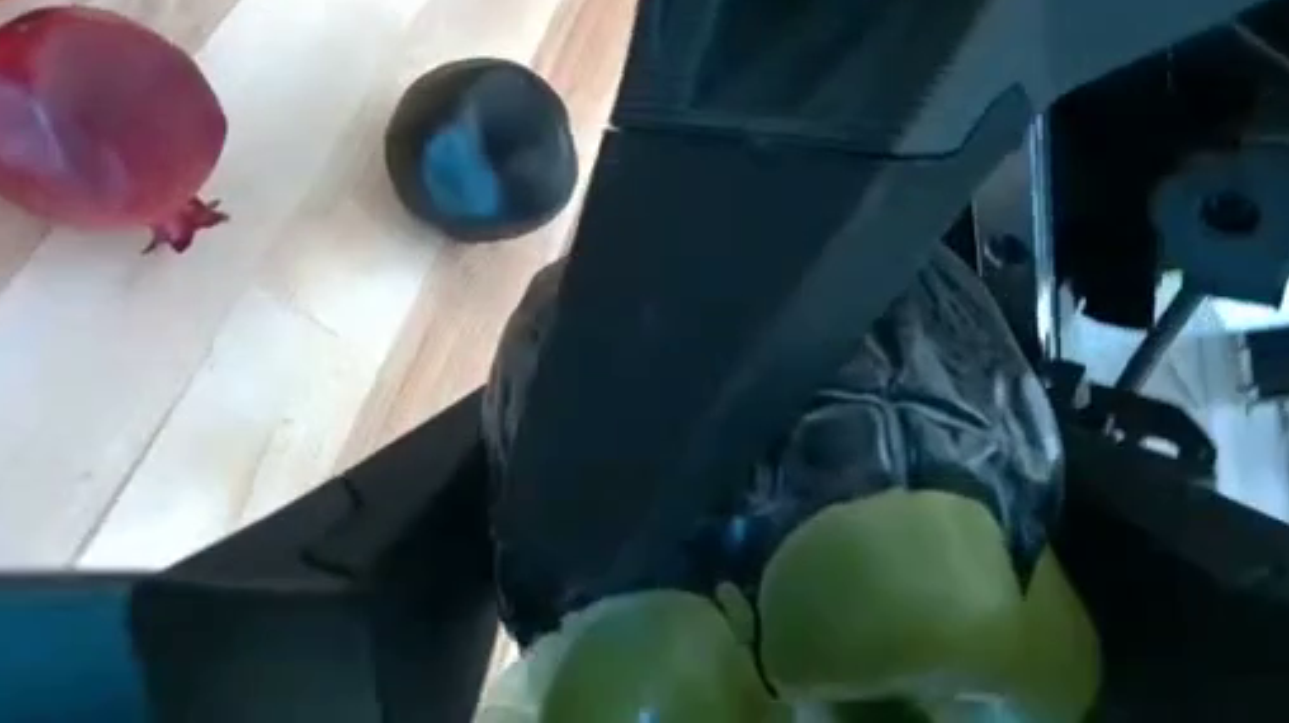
For a two-finger grasp, how wide is the round blue-black fruit?
A. 25 mm
B. 52 mm
C. 110 mm
D. 233 mm
B.

